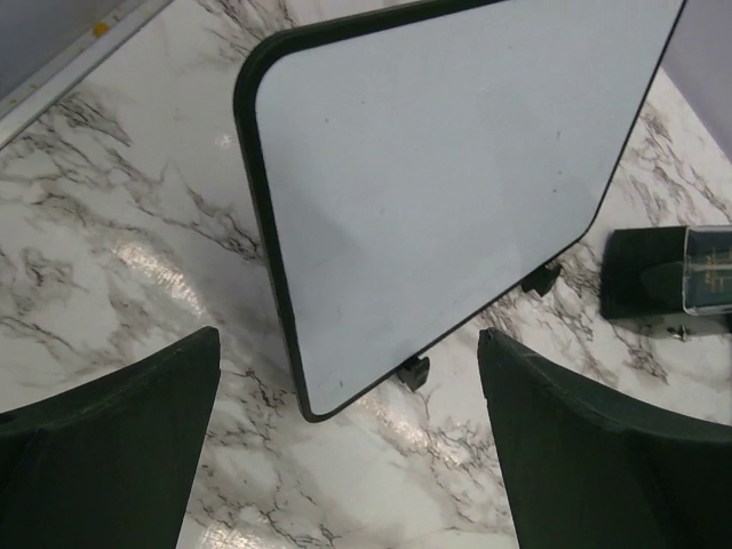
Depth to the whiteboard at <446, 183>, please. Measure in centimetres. 21.5 cm.
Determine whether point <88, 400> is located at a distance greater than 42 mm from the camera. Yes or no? Yes.
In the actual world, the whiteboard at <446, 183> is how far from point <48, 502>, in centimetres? 18.8 cm.
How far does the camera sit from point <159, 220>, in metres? 0.264 m.
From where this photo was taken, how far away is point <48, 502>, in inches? 2.7 in.
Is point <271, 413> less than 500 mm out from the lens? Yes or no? Yes.
